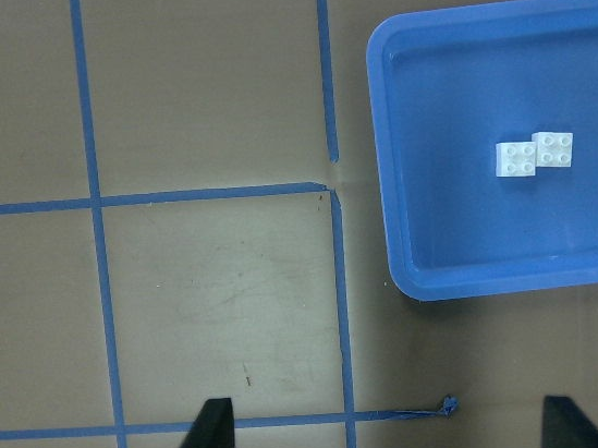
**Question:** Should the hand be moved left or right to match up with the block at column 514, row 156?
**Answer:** Right for the block at column 514, row 156.

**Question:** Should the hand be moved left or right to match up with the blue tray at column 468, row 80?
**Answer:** Right for the blue tray at column 468, row 80.

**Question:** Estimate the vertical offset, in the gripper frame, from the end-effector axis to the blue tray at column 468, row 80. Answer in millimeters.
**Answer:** Go 156mm up.

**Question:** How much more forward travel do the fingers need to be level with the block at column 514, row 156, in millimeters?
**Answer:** I'd say 329mm.

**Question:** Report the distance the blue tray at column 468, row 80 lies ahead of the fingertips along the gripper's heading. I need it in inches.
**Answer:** About 13.8in.

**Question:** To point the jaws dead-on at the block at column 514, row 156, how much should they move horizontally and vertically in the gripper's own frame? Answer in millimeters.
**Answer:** Go 139mm right and 82mm up.

